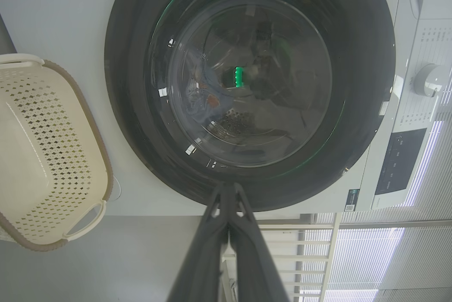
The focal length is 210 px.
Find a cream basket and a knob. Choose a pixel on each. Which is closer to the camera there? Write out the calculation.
Cream basket: at (23, 147), depth ≈ 42.6 cm
Knob: at (428, 80), depth ≈ 35.5 cm
Compare the depths: 35.5 < 42.6
Closer: knob
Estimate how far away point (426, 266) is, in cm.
80.2
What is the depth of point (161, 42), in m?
0.350
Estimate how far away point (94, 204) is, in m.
0.452
